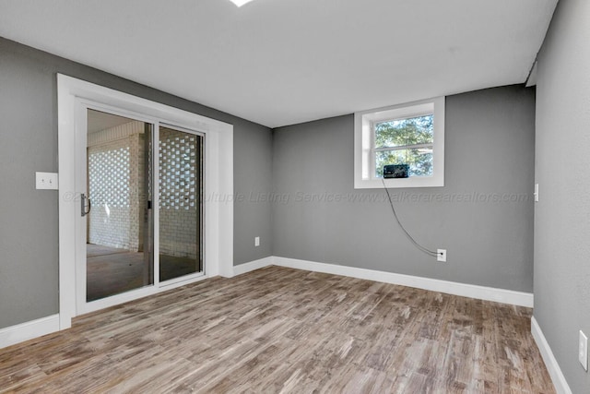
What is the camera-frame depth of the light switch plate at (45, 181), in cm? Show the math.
Opposite edges: (35, 180), (58, 180)
True size across the view: about 18.2 cm
Size in the image = 58 - 35 = 23 px
Focal length: about 280 px
Distance = focal length * true size / size in the image = 280 * 18.2 / 23 = 221.6 cm
